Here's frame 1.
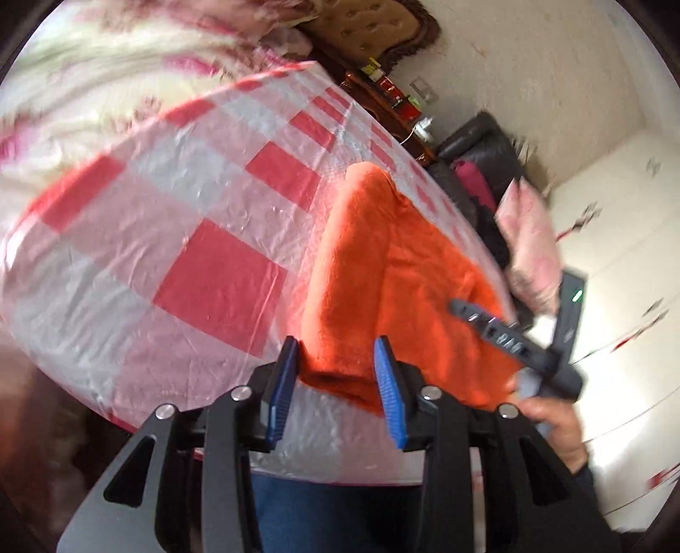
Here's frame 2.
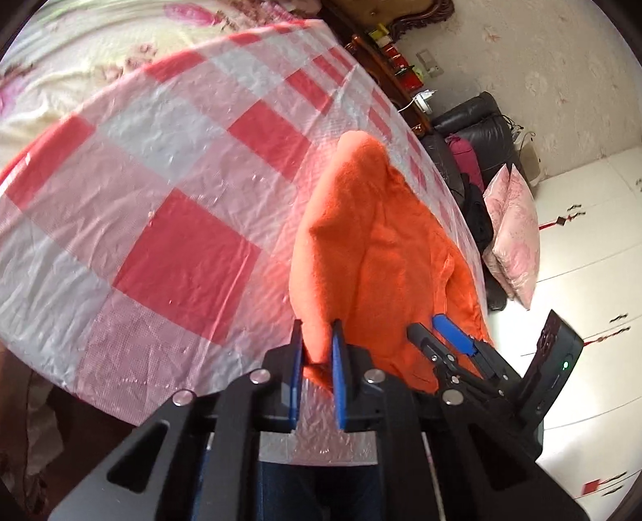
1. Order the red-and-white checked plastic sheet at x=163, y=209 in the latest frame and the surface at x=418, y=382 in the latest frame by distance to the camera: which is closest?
the red-and-white checked plastic sheet at x=163, y=209 in the latest frame
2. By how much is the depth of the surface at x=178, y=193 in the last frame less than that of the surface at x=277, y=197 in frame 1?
6.3 cm
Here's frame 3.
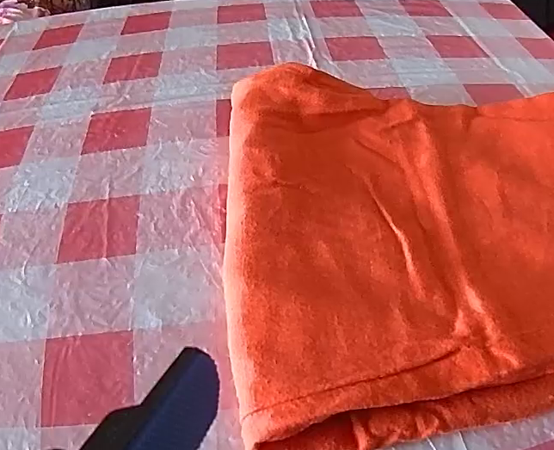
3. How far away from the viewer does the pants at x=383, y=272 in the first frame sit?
19.2 cm
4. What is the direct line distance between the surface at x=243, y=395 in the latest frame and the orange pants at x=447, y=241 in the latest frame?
14.8 cm
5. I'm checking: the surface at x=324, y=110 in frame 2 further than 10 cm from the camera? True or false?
true
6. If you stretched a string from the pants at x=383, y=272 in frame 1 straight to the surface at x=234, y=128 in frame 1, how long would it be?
16.0 cm
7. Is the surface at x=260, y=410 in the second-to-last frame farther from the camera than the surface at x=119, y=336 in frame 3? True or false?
false
